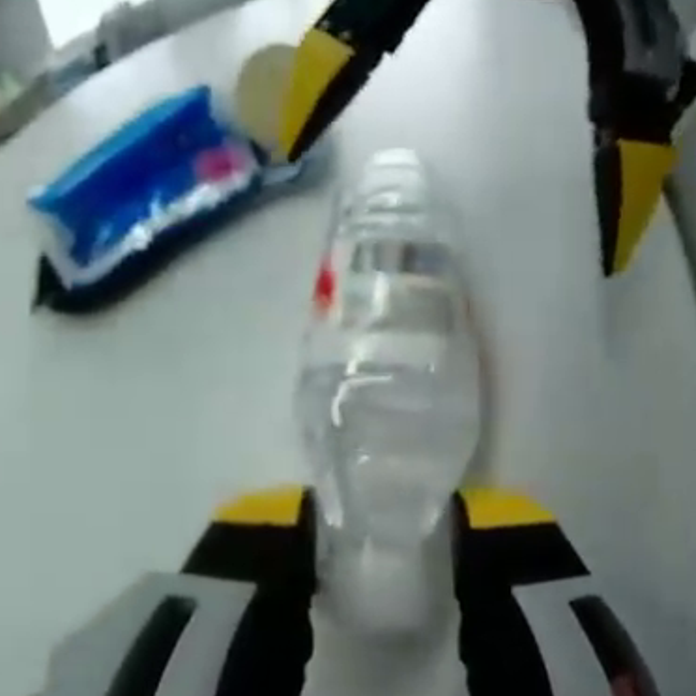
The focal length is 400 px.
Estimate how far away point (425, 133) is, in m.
0.281
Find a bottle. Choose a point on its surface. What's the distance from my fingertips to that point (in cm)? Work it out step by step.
Where the fingertips would meet: pixel (369, 476), depth ≈ 12.4 cm
Bottle: pixel (388, 401), depth ≈ 10.4 cm
Ahead = object depth − fingertip depth = 10.4 − 12.4 = -2.0 cm
Right of the fingertips ≈ 0.5 cm
Down from the fingertips ≈ -3.0 cm
Distance = √(ahead² + right² + down²) = √((-2.0)² + 0.5² + (-3.0)²) = 3.6 cm
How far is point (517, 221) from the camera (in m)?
0.213
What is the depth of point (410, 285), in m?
0.115
